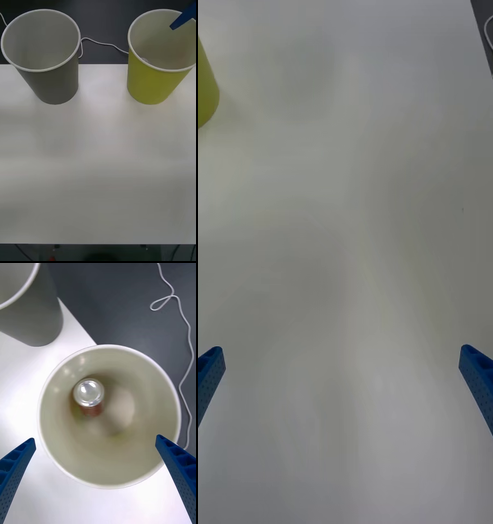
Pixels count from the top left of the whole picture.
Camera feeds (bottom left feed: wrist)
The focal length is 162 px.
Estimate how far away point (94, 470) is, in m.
0.258
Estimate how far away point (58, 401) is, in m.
0.300
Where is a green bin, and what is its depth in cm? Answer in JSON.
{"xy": [52, 434], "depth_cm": 27.0}
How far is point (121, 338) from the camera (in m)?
0.520
